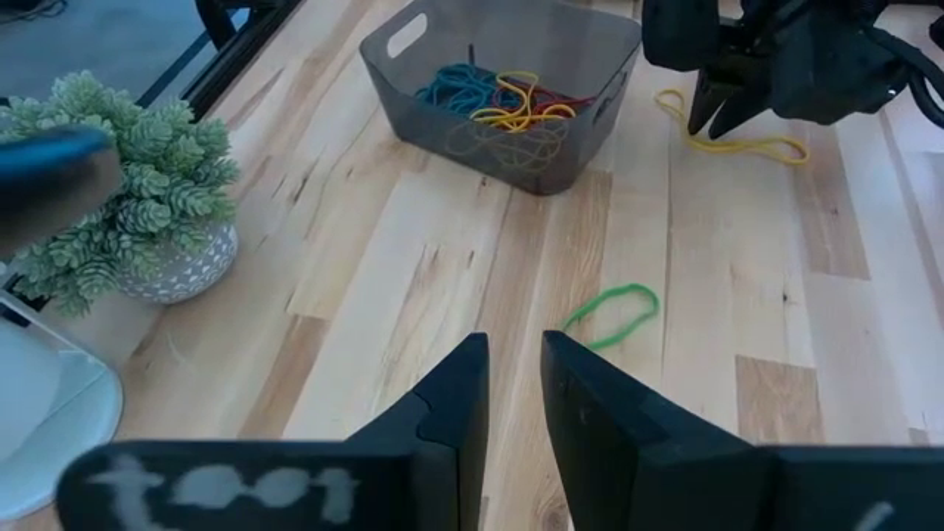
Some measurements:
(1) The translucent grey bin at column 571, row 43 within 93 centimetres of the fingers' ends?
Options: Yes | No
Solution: Yes
